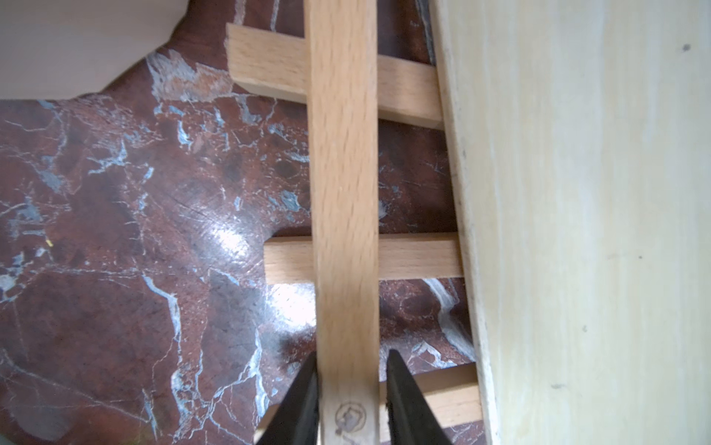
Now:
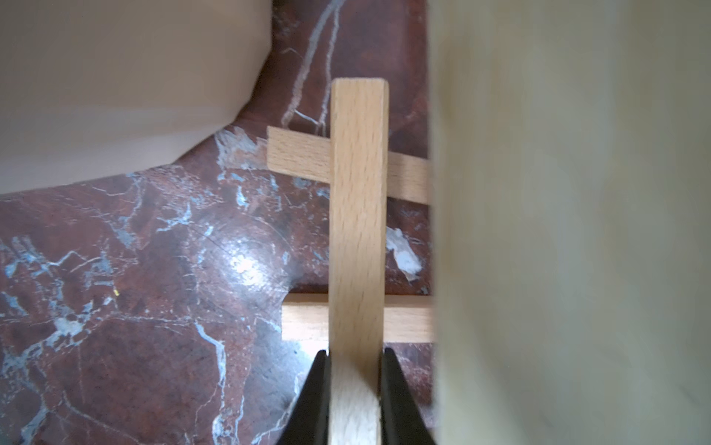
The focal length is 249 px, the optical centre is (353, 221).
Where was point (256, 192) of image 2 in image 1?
[200, 129]
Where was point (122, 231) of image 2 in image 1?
[47, 174]
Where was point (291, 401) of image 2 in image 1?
[252, 354]
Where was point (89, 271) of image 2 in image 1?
[14, 219]
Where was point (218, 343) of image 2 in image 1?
[170, 296]
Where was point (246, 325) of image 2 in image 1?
[199, 276]
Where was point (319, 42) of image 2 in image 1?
out of view
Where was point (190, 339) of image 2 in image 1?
[139, 292]
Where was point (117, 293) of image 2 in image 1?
[50, 243]
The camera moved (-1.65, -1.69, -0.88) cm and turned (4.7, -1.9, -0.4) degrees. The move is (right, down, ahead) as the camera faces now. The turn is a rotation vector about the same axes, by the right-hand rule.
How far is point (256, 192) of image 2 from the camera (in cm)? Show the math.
Same point in image 1: (200, 129)
Lens distortion: small
Corrected for the turn = (200, 129) rotated by (-4.7, 1.9, 0.4) degrees = (215, 152)
Parallax in x = 215 - 256 = -41 px
Pixels from centre = 215 - 353 = -138 px
Depth = (focal length · move right - pixels from centre · move ahead) / parallax = (249 · (-1.65) - (-138) · (-0.88)) / (-41) = (-410.85 - 121.44) / (-41) = -532.29 / (-41) = 13.0 cm
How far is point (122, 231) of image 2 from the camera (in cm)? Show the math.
Same point in image 1: (47, 174)
Lens distortion: small
Corrected for the turn = (47, 174) rotated by (-4.7, 1.9, 0.4) degrees = (71, 194)
Parallax in x = 71 - 122 = -51 px
Pixels from centre = 71 - 353 = -282 px
Depth = (focal length · move right - pixels from centre · move ahead) / parallax = (249 · (-1.65) - (-282) · (-0.88)) / (-51) = (-410.85 - 248.16) / (-51) = -659.01 / (-51) = 12.9 cm
